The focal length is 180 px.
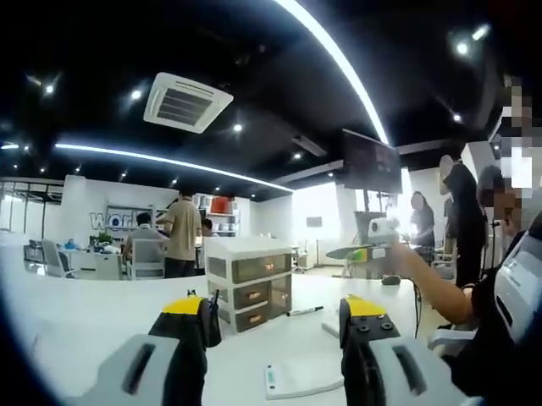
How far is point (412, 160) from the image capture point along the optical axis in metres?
3.420

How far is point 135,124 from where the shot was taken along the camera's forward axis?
2.010 m

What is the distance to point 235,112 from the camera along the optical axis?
8.133 ft

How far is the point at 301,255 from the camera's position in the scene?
15.541 ft

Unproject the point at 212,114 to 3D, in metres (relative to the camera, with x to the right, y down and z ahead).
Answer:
(-0.752, -1.214, 1.834)

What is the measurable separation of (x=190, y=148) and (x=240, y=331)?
3789 mm

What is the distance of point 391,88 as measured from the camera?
1635 millimetres

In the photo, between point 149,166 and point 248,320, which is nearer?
point 248,320

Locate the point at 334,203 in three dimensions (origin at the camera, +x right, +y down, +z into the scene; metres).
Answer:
(1.812, -0.337, 5.197)

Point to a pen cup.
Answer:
(212,311)

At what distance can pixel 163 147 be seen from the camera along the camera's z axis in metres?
2.995

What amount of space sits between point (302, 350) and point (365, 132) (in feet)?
12.145

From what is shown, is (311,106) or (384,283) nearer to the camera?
(384,283)

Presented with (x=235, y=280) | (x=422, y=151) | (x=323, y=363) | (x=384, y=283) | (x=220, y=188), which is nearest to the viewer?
(x=323, y=363)

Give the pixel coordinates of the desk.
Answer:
(76, 312)

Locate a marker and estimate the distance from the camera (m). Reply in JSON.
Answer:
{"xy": [304, 311], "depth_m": 0.514}

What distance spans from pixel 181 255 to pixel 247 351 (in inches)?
69.68

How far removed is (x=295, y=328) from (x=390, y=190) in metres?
1.046

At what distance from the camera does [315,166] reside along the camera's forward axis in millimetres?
4654

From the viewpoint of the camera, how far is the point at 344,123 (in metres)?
2.784
